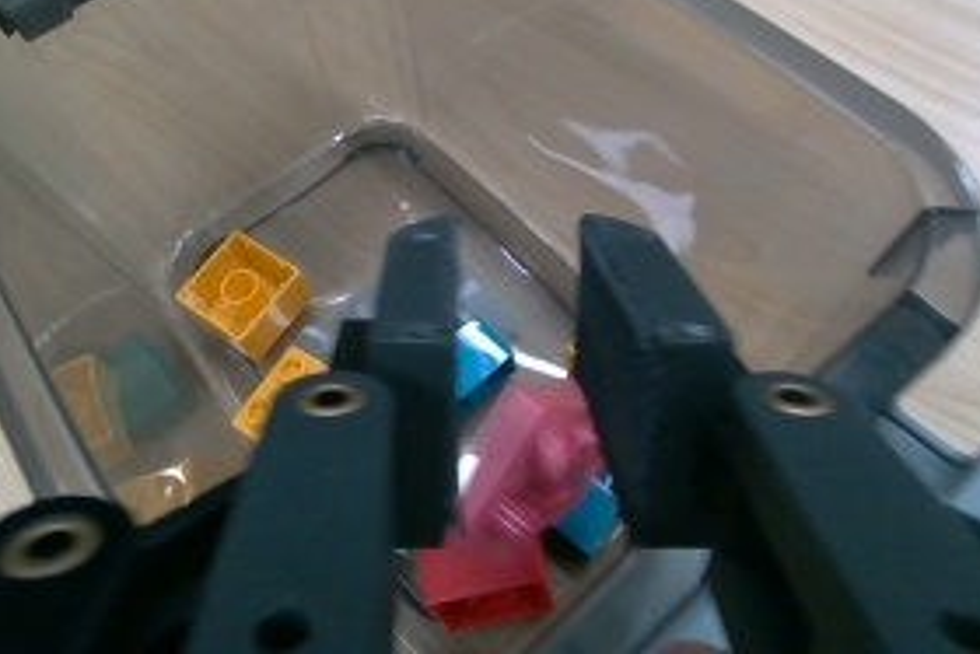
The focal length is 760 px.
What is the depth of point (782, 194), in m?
0.175
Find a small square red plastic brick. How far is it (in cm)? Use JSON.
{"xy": [481, 575], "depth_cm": 19.5}
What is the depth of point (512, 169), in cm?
30.4
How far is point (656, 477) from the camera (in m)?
0.076
